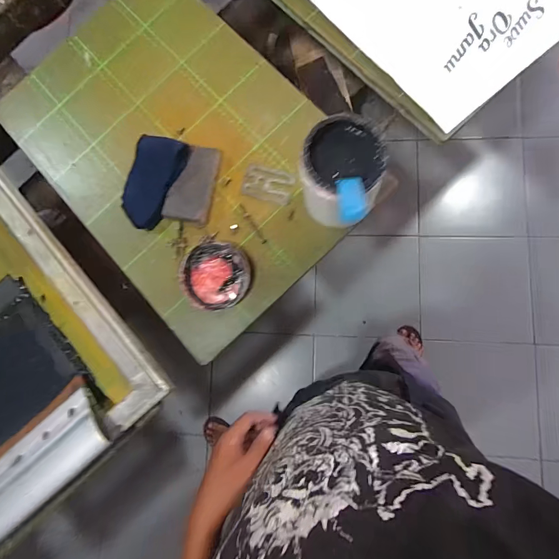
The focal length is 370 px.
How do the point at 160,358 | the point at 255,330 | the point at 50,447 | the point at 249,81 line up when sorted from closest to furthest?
the point at 50,447, the point at 249,81, the point at 160,358, the point at 255,330

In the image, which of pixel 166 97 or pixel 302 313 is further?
pixel 302 313

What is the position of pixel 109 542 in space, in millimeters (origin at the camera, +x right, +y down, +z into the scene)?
(-650, 1007, 1410)

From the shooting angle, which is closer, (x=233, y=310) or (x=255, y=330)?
(x=233, y=310)

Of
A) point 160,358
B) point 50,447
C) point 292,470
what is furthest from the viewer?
point 160,358

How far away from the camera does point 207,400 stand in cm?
142.6

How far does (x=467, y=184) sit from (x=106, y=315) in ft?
5.037

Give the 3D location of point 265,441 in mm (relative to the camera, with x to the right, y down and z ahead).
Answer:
(-18, 202, 460)

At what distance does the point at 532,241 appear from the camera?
4.453 feet

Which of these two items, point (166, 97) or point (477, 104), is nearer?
point (477, 104)

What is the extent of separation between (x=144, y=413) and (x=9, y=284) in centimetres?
29.6

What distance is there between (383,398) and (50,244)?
20.79 inches

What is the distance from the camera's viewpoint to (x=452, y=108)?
0.549 meters

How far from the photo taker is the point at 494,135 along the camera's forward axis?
1432 millimetres

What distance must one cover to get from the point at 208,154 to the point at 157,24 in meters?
0.266

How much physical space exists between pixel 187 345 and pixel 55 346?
0.678ft

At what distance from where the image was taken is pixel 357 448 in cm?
35.5

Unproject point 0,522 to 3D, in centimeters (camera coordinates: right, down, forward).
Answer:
(-37.8, 32.9, 49.9)

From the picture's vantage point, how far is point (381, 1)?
58.3cm

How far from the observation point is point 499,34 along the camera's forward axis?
0.549 m

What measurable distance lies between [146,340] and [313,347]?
611mm

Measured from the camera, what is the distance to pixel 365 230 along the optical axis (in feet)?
4.604

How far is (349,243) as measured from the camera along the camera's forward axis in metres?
1.404
